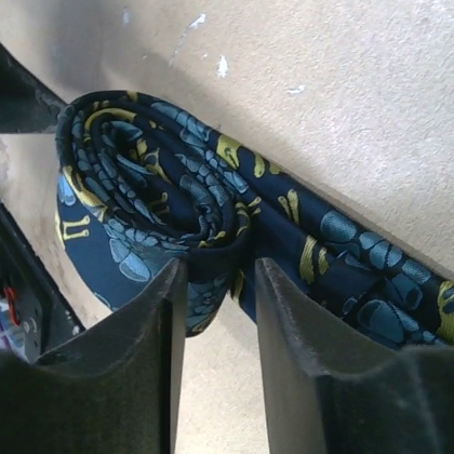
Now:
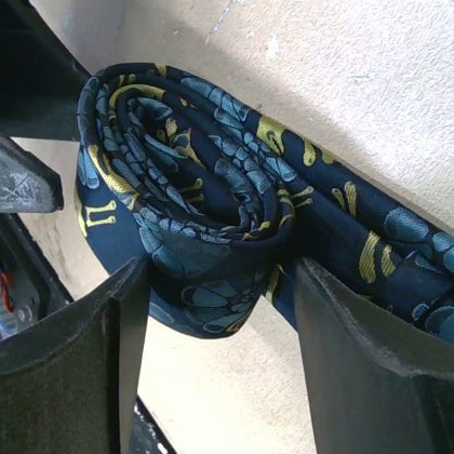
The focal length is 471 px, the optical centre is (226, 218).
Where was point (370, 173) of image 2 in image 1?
[306, 176]
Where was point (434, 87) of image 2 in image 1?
[350, 95]
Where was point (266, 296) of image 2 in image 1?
[233, 296]
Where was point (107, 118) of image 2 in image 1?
[82, 140]
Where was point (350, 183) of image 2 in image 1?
[292, 190]
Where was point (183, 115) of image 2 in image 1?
[152, 136]
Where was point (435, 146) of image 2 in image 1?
[355, 147]
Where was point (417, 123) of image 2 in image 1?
[340, 128]
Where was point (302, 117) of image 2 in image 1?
[249, 127]
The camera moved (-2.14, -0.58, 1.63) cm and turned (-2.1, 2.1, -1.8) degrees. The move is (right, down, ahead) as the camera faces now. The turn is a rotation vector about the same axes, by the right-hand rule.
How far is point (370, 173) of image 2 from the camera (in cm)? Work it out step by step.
Same point in image 1: (306, 176)
Lens distortion: small
With the camera's turn undone = (306, 176) rotated by (2.1, -2.1, 1.8) degrees = (290, 161)
Disparity in x = 290 - 370 = -80 px
Pixels from centre = 290 - 226 = 64 px
Depth = (focal length · move right - pixels from centre · move ahead) / disparity = (471 · (-2.14) - 64 · 1.63) / (-80) = (-1007.94 - 104.32) / (-80) = -1112.26 / (-80) = 13.9 cm
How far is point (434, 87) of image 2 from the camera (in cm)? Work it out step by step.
Same point in image 1: (350, 95)
Lens distortion: small
With the camera's turn undone = (350, 95) rotated by (2.1, -2.1, 1.8) degrees = (337, 81)
Disparity in x = 337 - 434 = -97 px
Pixels from centre = 337 - 226 = 111 px
Depth = (focal length · move right - pixels from centre · move ahead) / disparity = (471 · (-2.14) - 111 · 1.63) / (-97) = (-1007.94 - 180.93) / (-97) = -1188.87 / (-97) = 12.3 cm
